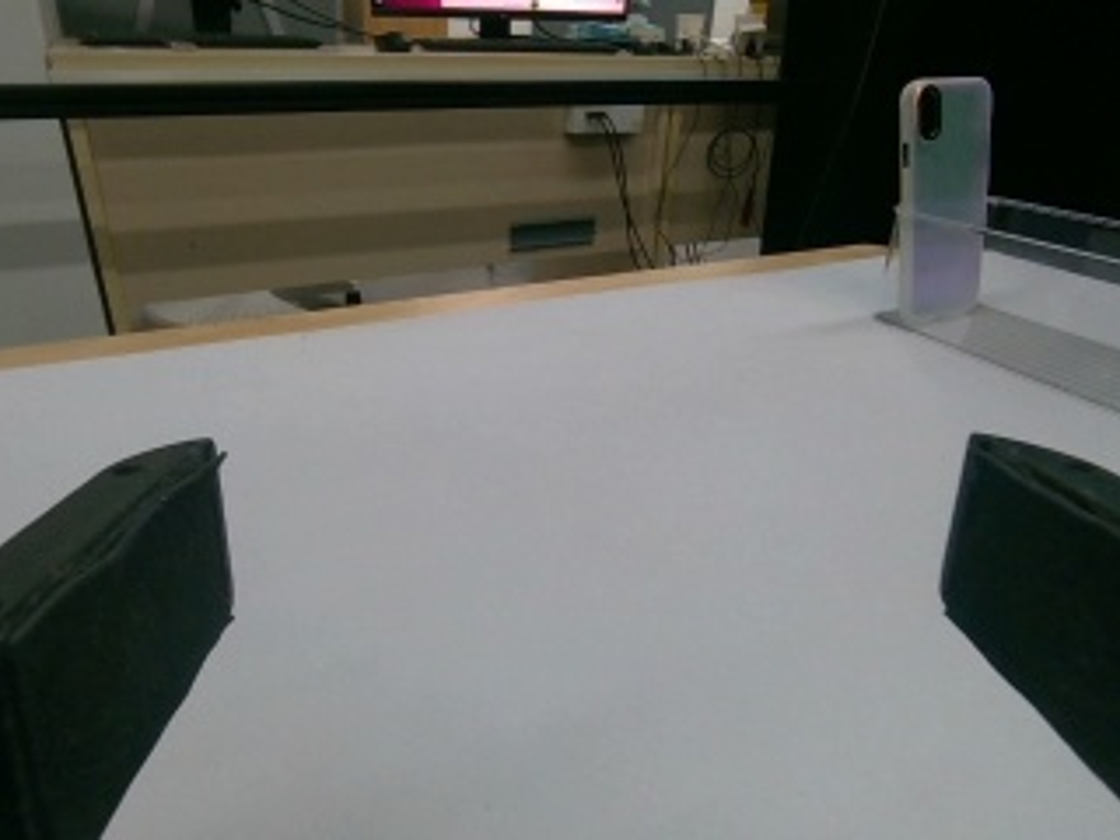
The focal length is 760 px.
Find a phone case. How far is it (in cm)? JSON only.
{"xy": [943, 134], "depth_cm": 46.7}
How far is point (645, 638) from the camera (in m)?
0.233
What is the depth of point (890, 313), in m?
0.503
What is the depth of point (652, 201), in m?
1.751
